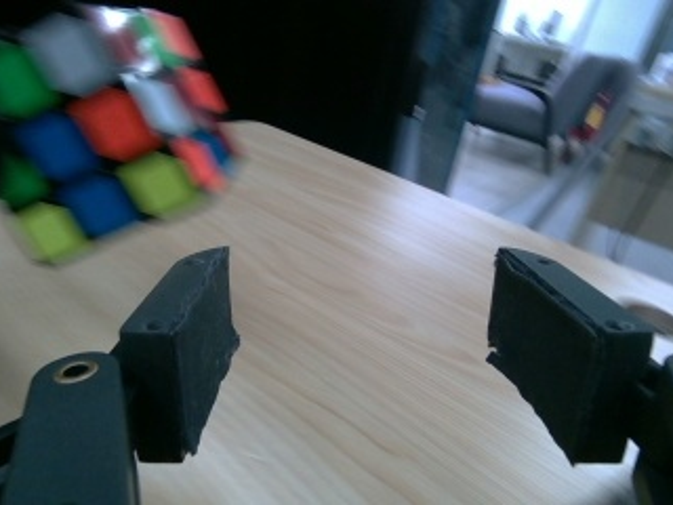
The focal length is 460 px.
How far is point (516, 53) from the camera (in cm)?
394.4
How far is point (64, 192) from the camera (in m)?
0.13
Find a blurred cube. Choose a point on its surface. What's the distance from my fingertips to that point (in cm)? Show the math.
Where the fingertips would meet: pixel (360, 278), depth ≈ 11.2 cm
Blurred cube: pixel (97, 137), depth ≈ 12.1 cm
Ahead = object depth - fingertip depth = 12.1 - 11.2 = 0.9 cm
Right of the fingertips ≈ -6.9 cm
Down from the fingertips ≈ -3.7 cm
Straight-line distance = √(ahead² + right² + down²) = √(0.9² + (-6.9)² + (-3.7)²) = 7.9 cm
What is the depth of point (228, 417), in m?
0.22
